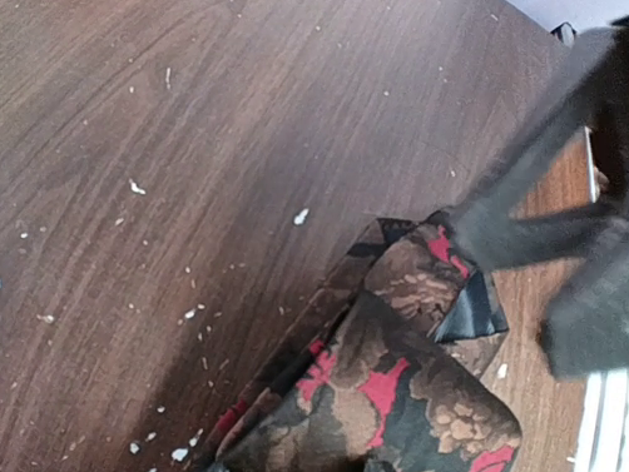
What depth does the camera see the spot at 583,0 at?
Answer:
I'd say 37.9 cm.
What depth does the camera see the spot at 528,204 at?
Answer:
I'd say 23.1 cm.
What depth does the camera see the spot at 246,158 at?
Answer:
I'd say 18.0 cm.
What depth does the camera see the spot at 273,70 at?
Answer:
I'd say 20.9 cm.
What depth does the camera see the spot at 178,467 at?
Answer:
I'd say 12.0 cm.
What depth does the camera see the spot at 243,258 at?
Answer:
I'd say 16.0 cm.
